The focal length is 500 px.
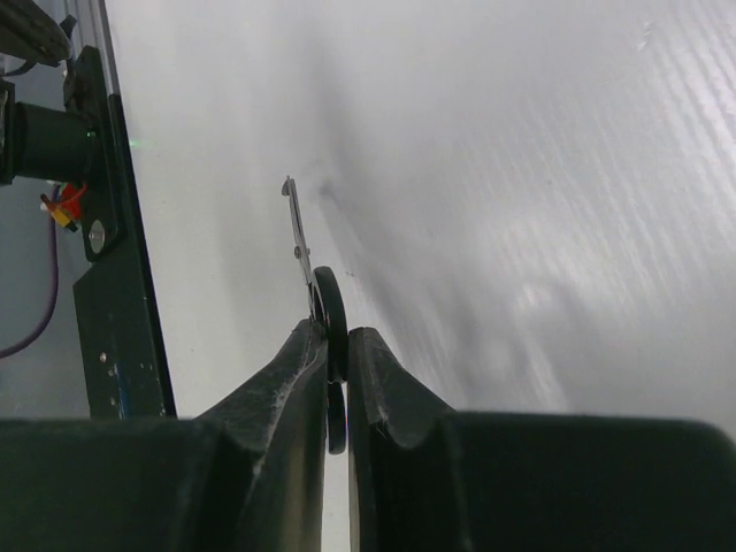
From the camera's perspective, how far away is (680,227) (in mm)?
163

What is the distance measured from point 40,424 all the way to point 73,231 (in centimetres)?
53.4

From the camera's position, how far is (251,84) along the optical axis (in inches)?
12.02

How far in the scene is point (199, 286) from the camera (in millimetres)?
341

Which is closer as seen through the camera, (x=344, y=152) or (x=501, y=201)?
(x=501, y=201)

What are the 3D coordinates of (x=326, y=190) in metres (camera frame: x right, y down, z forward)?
(-0.023, -0.046, 0.264)

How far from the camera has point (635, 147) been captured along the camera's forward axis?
17.2 cm

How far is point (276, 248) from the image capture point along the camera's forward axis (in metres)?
0.290

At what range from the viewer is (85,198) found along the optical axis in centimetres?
44.2

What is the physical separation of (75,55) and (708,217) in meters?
0.542

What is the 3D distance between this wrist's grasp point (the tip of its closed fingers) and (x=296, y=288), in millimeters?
134

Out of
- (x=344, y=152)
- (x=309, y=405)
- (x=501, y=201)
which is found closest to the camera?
(x=309, y=405)

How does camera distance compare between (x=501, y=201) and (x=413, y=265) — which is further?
(x=413, y=265)

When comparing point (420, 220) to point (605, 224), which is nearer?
point (605, 224)

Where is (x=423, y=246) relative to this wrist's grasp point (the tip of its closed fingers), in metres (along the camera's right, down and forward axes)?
(0.033, -0.031, 0.076)

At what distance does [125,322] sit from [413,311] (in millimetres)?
285

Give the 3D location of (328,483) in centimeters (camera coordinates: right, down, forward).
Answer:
(-2.1, 11.1, 26.3)

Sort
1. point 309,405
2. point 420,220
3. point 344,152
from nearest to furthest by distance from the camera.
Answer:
point 309,405, point 420,220, point 344,152

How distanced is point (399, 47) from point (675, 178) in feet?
0.440

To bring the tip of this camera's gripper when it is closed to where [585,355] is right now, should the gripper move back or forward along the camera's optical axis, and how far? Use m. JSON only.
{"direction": "forward", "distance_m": 0.032}

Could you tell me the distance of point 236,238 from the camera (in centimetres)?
31.4

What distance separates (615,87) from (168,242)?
1.013 ft

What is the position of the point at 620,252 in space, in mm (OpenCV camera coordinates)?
(87, -8, 175)

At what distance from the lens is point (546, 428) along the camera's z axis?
34 mm

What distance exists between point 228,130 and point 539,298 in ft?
0.748

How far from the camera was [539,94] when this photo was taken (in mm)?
193

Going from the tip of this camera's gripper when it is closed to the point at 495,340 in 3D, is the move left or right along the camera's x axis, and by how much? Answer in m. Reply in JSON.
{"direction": "right", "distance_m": 0.060}
